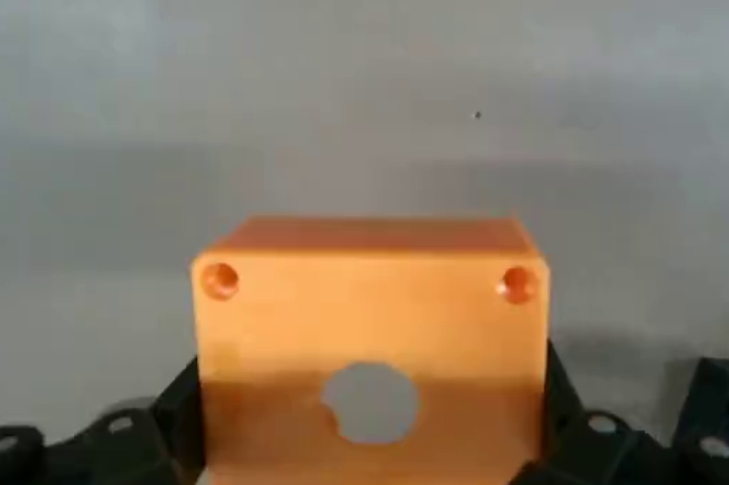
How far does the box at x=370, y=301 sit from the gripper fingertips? 48 mm.
